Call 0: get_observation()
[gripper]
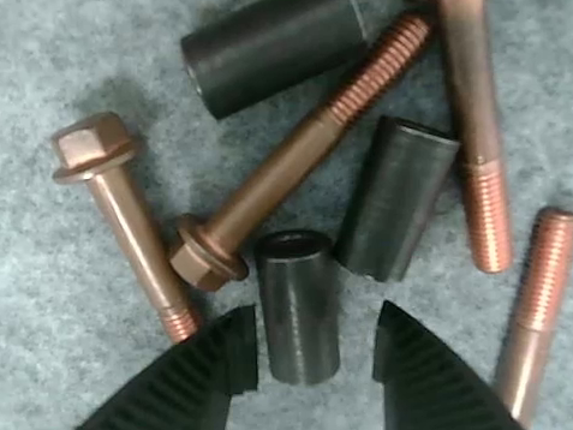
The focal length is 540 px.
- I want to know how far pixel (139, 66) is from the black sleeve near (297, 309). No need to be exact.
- approximately 65 millimetres
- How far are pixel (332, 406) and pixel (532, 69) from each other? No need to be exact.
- approximately 101 millimetres
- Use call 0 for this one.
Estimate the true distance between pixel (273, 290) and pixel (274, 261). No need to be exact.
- approximately 7 millimetres
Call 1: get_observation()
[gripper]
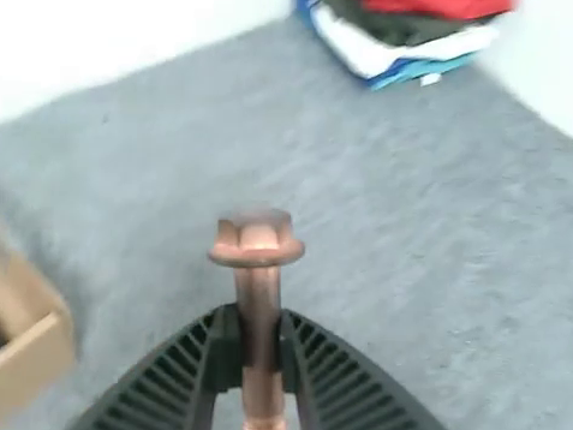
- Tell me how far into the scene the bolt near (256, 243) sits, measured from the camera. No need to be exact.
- approximately 113 millimetres
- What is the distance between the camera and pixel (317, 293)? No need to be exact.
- approximately 411 millimetres
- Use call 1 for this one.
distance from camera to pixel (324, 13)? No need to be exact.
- approximately 573 millimetres
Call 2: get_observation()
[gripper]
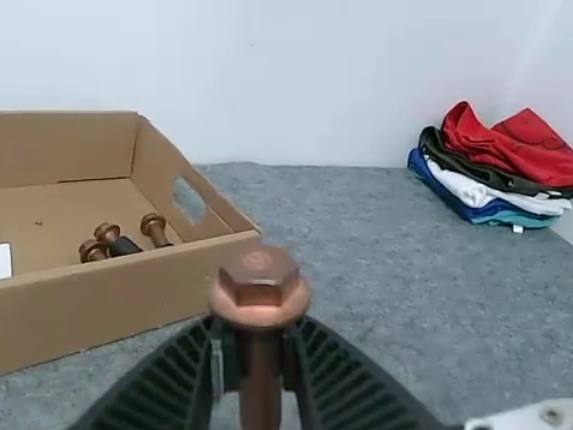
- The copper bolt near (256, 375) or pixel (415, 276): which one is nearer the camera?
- the copper bolt near (256, 375)
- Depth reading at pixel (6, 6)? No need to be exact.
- approximately 424 millimetres
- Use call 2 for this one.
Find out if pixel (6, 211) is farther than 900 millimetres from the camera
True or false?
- false
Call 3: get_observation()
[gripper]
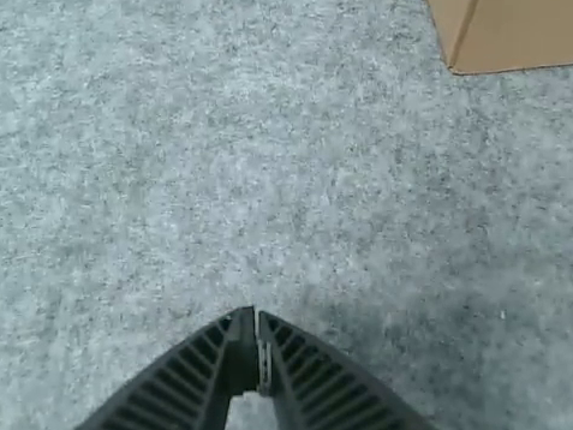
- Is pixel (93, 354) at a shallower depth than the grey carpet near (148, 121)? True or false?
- true
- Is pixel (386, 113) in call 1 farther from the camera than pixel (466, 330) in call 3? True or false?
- true
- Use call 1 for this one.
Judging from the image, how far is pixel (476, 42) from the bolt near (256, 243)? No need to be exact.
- approximately 560 millimetres
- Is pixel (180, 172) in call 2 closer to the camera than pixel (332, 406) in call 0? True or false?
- false
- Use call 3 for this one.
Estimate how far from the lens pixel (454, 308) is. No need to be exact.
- approximately 180 millimetres
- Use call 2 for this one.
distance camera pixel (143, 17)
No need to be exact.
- approximately 480 millimetres
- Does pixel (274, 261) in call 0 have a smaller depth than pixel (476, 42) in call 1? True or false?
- true
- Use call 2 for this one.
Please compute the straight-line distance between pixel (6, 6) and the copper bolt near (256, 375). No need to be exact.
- approximately 413 millimetres
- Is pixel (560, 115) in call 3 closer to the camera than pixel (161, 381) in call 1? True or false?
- false
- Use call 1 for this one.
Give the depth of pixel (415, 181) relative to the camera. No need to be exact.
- approximately 505 millimetres
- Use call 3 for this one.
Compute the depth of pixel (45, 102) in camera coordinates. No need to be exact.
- approximately 224 millimetres
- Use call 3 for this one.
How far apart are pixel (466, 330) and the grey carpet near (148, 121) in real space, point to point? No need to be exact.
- approximately 143 millimetres
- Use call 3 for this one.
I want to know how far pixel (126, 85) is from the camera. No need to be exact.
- approximately 226 millimetres
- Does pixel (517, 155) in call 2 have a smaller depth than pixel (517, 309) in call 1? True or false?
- false
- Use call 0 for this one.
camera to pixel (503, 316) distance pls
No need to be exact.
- approximately 145 millimetres
